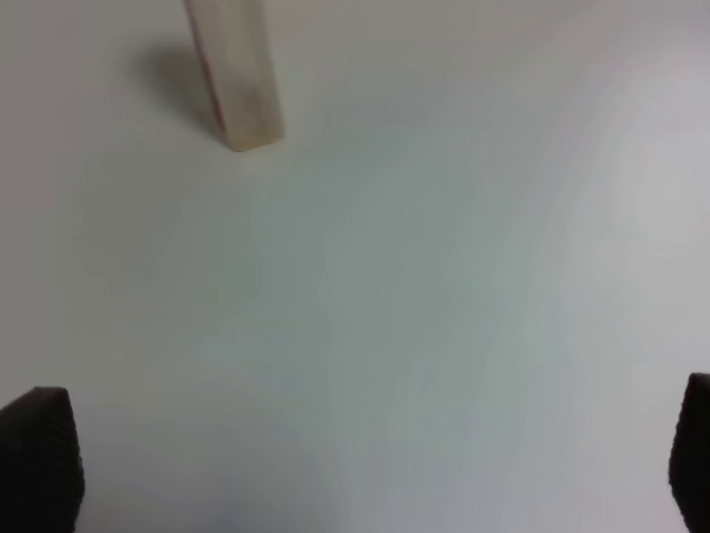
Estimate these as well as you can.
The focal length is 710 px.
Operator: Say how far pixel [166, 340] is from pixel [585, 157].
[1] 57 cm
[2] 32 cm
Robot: 2
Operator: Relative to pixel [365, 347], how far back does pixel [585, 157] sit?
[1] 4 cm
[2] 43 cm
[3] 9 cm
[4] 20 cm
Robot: 3
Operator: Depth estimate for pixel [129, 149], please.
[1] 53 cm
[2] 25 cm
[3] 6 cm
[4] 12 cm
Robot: 1
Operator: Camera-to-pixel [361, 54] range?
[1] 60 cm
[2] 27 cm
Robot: 1
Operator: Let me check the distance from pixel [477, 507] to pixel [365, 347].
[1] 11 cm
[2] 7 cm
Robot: 1
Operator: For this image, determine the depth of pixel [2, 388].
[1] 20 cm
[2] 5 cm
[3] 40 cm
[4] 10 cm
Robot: 3
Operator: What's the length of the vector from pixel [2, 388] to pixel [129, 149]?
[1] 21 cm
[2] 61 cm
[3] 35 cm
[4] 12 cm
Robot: 1
